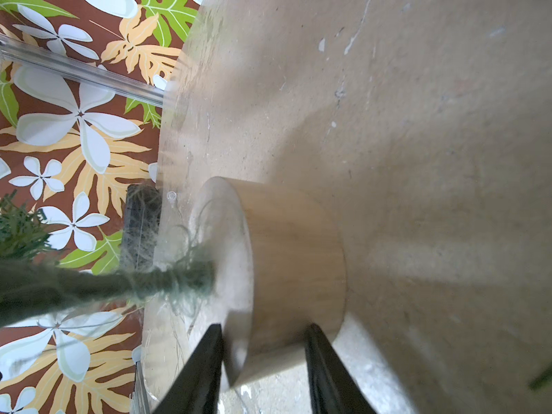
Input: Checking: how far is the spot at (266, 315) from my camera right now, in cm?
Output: 8.4
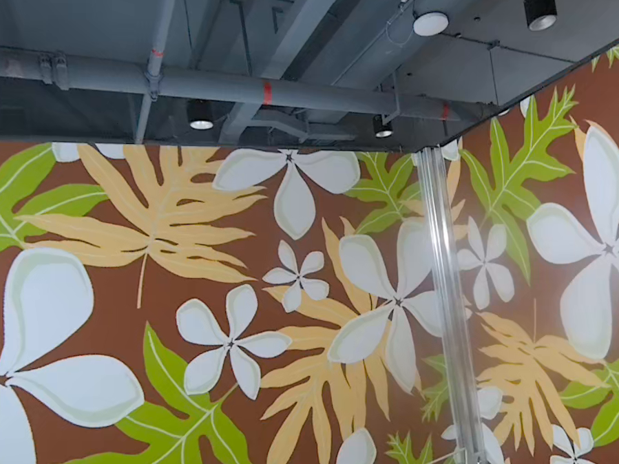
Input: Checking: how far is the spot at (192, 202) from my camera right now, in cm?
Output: 66.5
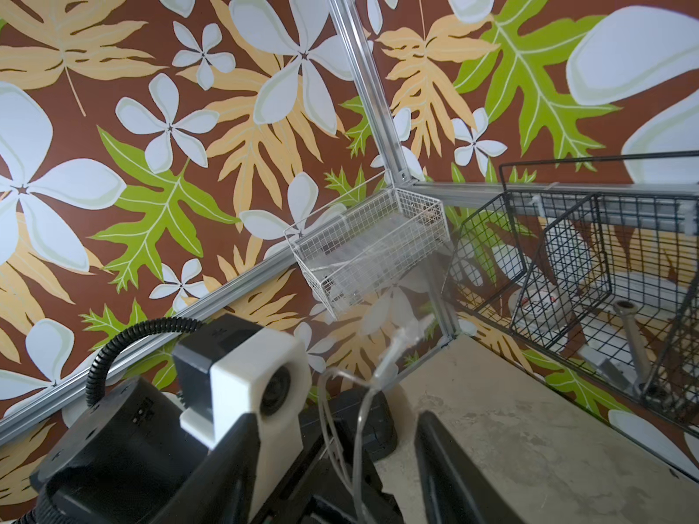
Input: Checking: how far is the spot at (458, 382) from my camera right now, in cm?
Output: 67.8
